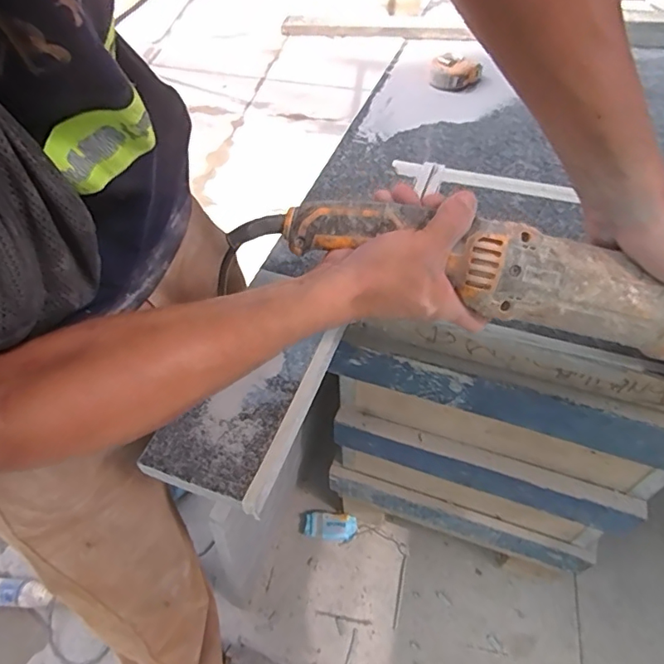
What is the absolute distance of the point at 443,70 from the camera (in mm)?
700

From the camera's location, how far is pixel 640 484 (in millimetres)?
627

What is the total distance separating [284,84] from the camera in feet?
7.460

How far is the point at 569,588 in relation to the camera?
97.8 cm

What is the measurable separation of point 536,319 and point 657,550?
3.046ft

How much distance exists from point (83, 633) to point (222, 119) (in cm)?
181.5

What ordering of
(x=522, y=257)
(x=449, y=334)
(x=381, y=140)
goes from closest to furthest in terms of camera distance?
(x=522, y=257), (x=449, y=334), (x=381, y=140)

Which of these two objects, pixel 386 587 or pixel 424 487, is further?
pixel 386 587

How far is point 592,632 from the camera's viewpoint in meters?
0.930

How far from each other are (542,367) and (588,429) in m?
0.088

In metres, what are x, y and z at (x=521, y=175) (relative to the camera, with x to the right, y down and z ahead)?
(0.214, -0.177, 0.585)

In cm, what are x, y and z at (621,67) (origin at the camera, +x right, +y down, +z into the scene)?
(16.4, -14.9, 29.5)

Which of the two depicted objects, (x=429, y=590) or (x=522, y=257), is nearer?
(x=522, y=257)

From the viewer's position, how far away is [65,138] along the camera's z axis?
0.948ft

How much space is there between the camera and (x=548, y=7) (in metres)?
0.275

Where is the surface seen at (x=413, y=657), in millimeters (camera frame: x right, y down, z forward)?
(150, 602, 918)

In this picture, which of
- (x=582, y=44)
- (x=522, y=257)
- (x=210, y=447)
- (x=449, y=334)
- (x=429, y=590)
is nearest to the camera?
(x=582, y=44)

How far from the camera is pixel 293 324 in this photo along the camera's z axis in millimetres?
328

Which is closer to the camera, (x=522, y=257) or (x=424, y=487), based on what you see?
(x=522, y=257)

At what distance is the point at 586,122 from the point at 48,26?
28.4cm

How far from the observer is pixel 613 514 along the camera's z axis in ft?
2.125

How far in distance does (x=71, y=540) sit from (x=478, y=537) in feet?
2.186

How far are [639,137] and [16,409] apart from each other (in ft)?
1.264
